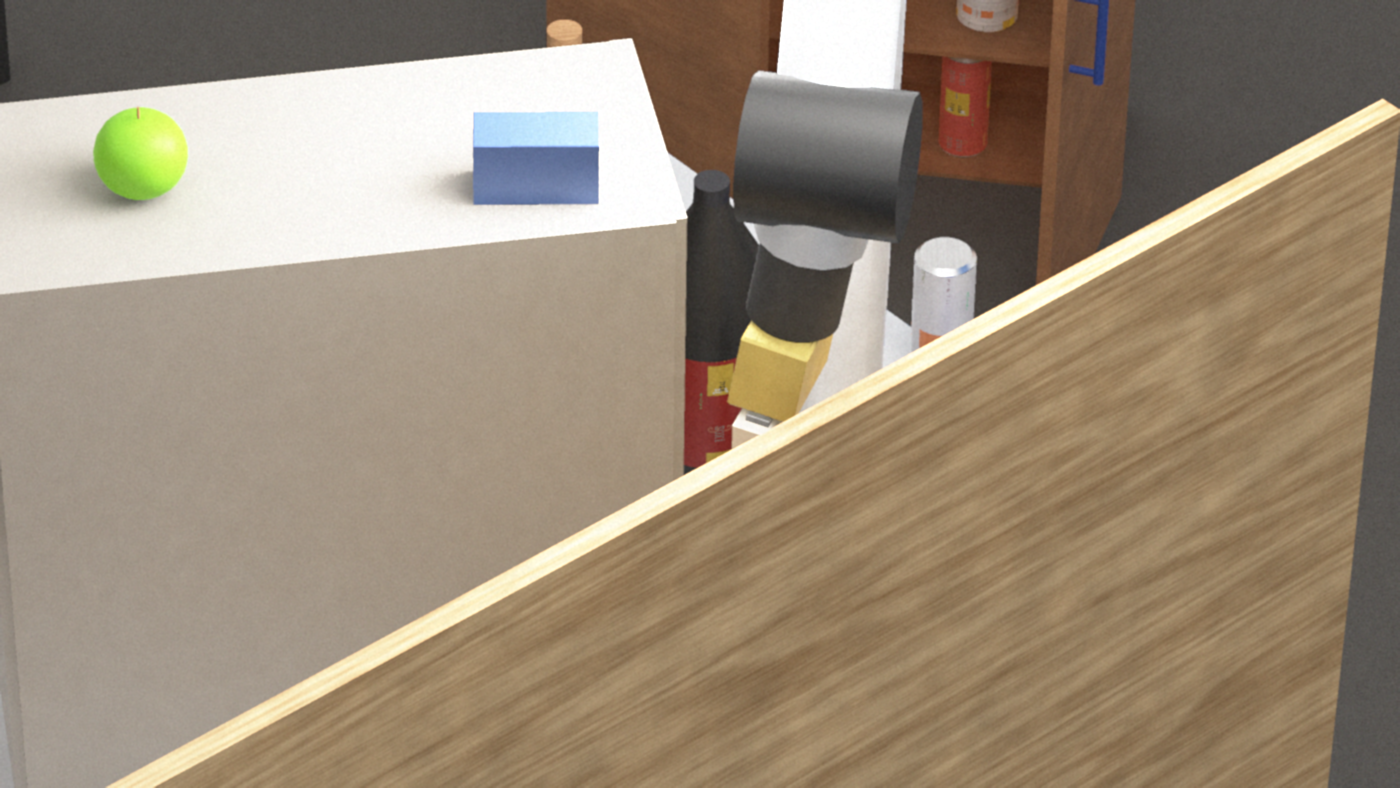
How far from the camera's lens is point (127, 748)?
4.621m

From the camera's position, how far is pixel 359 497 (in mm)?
4503

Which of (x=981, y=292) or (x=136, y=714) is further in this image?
(x=981, y=292)

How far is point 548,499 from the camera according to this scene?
454.0cm

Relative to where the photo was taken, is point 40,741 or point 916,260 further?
point 916,260

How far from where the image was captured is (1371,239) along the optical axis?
4.580 metres

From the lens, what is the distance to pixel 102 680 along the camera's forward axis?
4571 mm

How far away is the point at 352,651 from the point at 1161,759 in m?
0.675

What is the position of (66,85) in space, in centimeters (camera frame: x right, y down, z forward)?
(-69.8, -34.0, 644.6)

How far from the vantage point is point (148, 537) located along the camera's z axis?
4488 mm

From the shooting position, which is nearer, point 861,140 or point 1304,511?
point 861,140

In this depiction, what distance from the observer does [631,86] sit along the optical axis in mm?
4524

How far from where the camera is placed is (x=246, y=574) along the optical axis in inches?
178.36

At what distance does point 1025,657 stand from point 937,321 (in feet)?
1.812

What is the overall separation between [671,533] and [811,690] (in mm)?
270

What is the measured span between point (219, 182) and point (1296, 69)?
2322 mm

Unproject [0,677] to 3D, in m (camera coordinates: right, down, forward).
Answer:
(-0.564, 0.229, 4.720)

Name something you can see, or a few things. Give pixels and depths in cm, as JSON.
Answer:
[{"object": "box", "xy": [536, 158], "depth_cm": 437.8}]
